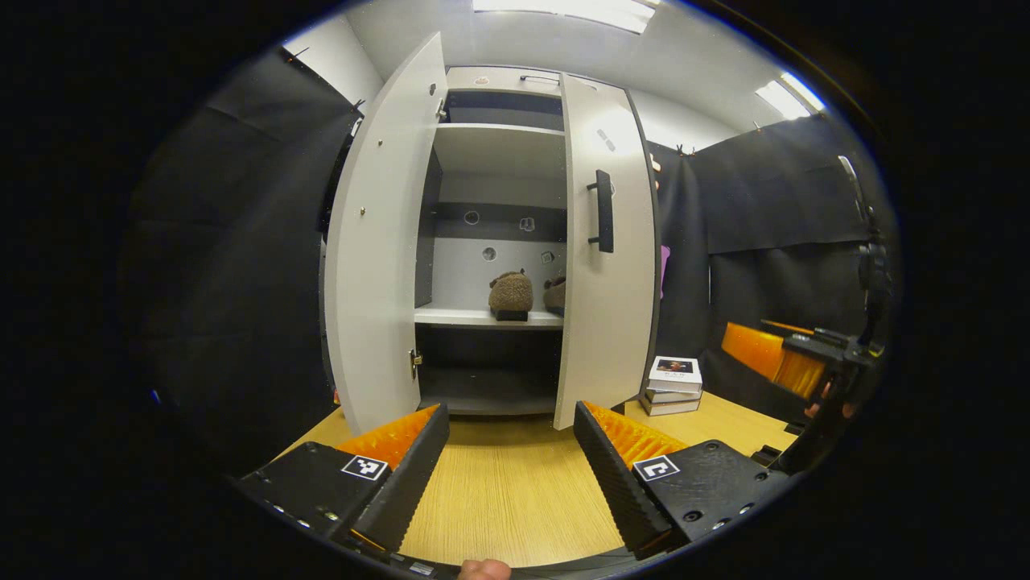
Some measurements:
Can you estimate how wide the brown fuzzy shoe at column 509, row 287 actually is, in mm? ~69 mm
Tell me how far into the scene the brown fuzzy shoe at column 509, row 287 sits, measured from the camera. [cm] ~40.5 cm
